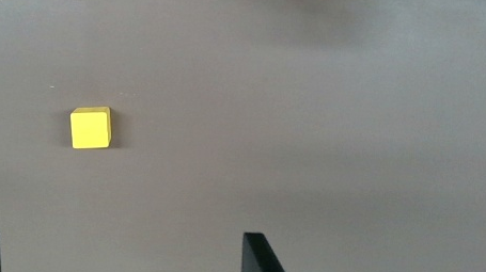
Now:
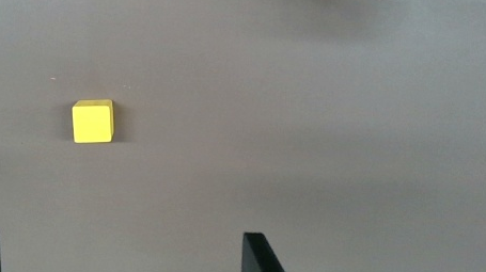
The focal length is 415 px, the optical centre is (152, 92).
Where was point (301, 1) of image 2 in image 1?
[291, 10]
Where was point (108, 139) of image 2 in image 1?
[106, 145]
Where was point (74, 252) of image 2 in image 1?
[73, 257]
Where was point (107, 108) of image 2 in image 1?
[104, 114]
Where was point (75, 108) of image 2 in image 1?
[73, 115]
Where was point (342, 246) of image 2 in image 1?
[336, 249]
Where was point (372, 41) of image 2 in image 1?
[360, 47]
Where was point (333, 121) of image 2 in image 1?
[325, 125]
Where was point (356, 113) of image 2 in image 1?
[346, 118]
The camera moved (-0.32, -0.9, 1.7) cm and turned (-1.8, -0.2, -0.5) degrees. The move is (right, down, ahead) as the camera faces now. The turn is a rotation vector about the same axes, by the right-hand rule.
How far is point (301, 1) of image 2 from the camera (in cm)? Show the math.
In image 1: (291, 10)
Lens distortion: small
With the camera's turn undone = (291, 10) rotated by (1.8, 0.2, 0.5) degrees = (294, -3)
Parallax in x = 294 − 301 = -7 px, too small to triangulate
Estimated depth ≈ 56.2 cm
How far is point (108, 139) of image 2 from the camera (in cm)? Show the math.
In image 1: (106, 145)
Lens distortion: small
With the camera's turn undone = (106, 145) rotated by (1.8, 0.2, 0.5) degrees = (107, 131)
Parallax in y = 131 − 139 = -8 px, too small to triangulate
Estimated depth ≈ 54.1 cm
